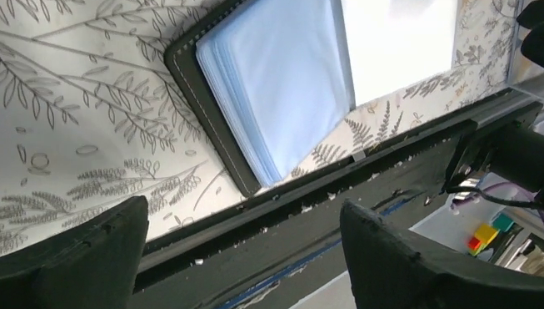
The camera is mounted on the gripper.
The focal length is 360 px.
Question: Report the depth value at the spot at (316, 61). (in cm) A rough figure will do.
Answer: I'd estimate 17 cm.

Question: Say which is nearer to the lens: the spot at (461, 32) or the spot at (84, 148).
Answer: The spot at (84, 148), it seems.

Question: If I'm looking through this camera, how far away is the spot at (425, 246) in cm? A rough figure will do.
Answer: Estimated at 9 cm.

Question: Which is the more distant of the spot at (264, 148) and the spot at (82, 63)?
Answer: the spot at (264, 148)

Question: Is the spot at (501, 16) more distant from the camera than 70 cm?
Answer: no

